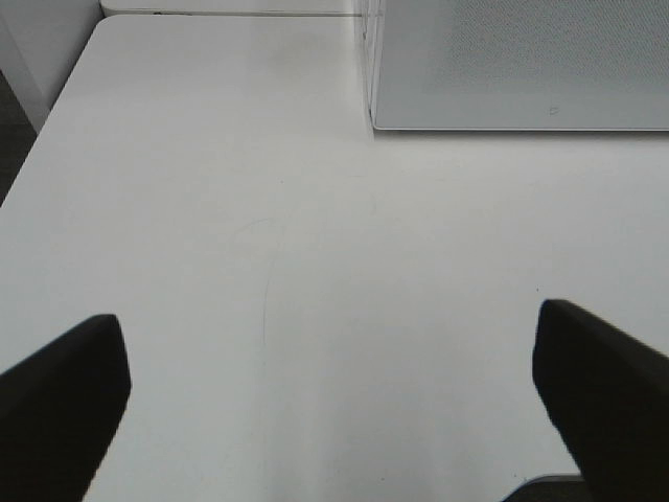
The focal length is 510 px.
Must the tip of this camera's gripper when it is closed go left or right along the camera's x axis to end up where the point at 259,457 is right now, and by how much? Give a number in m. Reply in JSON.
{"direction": "left", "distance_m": 0.048}

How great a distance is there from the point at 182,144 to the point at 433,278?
0.298 m

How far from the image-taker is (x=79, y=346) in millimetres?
101

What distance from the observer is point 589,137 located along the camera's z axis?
54.6 cm

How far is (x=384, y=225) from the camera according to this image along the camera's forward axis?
472mm

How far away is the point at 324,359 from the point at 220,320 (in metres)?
0.089

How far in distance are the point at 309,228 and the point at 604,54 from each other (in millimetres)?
313

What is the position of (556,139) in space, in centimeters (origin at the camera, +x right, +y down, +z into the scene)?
(23.4, -9.3, 54.4)

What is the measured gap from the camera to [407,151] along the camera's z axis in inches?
21.04

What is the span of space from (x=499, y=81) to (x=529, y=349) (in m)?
0.255

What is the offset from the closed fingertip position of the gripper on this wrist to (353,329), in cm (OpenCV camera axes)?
(1.7, 4.8, 28.1)

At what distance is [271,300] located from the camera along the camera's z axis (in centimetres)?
41.9

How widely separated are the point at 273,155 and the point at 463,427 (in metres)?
0.316

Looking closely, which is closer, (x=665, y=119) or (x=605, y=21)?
(x=605, y=21)

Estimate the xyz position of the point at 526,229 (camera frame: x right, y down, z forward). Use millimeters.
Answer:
(174, 1, 465)

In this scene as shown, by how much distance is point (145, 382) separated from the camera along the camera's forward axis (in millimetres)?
375

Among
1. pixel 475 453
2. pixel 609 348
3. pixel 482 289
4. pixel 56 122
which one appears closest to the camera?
pixel 609 348

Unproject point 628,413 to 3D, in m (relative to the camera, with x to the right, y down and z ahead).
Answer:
(0.050, 0.032, 0.089)

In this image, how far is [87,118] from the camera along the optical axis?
576 mm

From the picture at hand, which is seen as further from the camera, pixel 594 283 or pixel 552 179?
pixel 552 179

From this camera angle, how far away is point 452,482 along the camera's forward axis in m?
0.331

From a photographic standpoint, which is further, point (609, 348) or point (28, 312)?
point (28, 312)

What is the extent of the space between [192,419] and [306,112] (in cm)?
35.2

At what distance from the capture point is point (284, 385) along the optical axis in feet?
1.224

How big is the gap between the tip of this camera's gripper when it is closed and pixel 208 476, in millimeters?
260

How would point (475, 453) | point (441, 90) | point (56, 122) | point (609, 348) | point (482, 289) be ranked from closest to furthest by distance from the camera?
point (609, 348), point (475, 453), point (482, 289), point (441, 90), point (56, 122)

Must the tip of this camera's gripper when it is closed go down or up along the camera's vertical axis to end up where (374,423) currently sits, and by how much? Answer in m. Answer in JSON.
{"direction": "down", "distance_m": 0.102}
